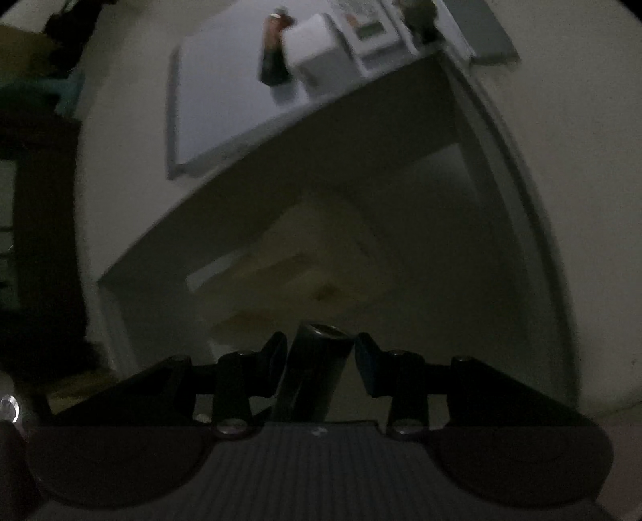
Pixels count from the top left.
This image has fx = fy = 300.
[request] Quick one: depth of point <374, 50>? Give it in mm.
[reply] 233 millimetres.
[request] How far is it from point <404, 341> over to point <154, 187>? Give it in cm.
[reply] 42.5 centimetres.
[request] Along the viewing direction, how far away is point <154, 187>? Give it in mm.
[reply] 421 millimetres.
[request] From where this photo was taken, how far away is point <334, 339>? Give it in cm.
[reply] 12.5 centimetres.
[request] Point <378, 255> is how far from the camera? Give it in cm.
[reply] 26.8 centimetres.
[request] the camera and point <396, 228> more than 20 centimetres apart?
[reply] Yes.
